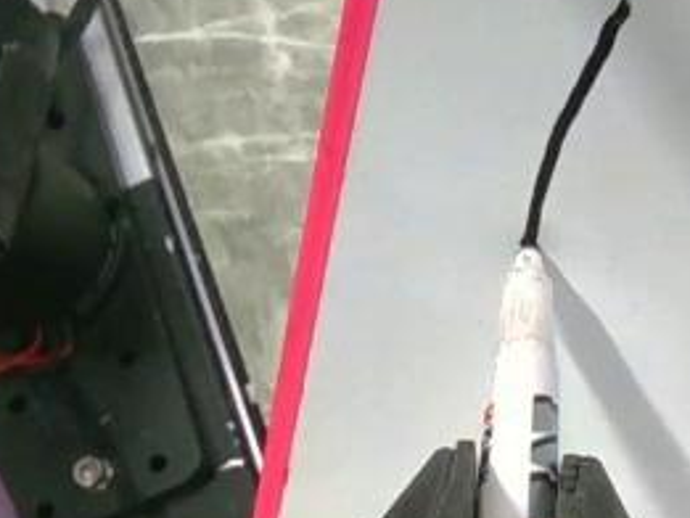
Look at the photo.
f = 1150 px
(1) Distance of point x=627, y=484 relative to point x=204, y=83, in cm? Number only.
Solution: 30.3
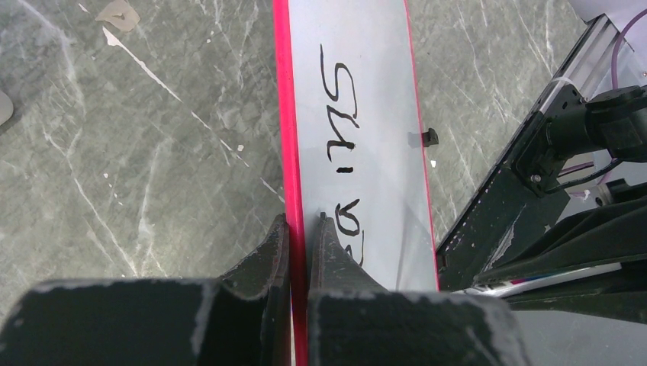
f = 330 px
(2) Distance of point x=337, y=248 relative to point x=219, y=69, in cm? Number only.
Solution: 31.1
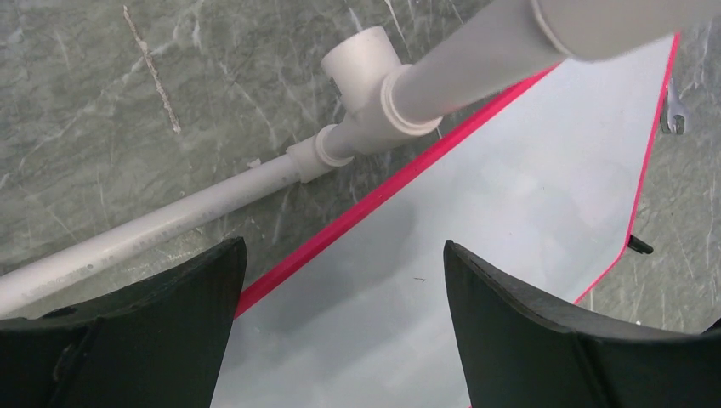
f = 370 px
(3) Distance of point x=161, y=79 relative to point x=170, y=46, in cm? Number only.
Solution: 2.8
